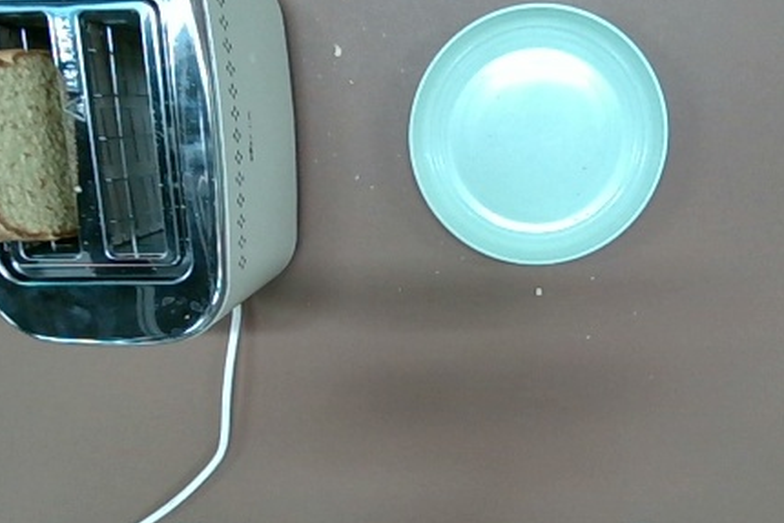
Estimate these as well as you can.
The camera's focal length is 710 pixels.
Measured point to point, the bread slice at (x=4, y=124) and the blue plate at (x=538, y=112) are 357 mm apart.
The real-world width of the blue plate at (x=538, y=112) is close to 197 mm.
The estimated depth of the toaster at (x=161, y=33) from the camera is 381 mm.
